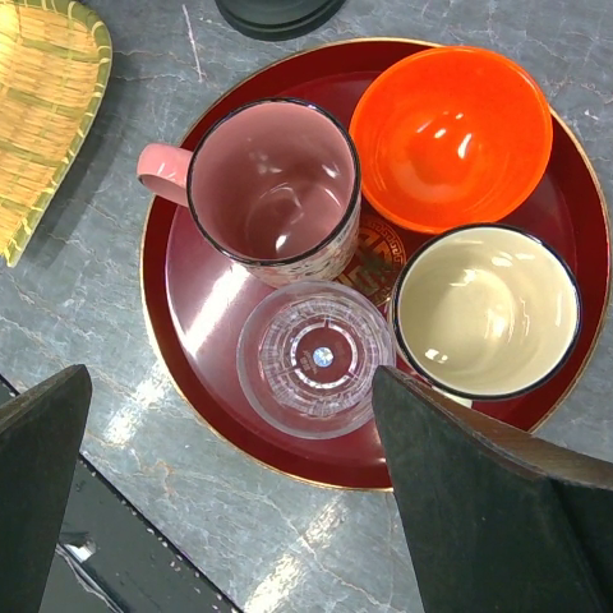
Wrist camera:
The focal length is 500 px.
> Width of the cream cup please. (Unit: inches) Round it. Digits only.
3
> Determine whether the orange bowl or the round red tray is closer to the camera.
orange bowl
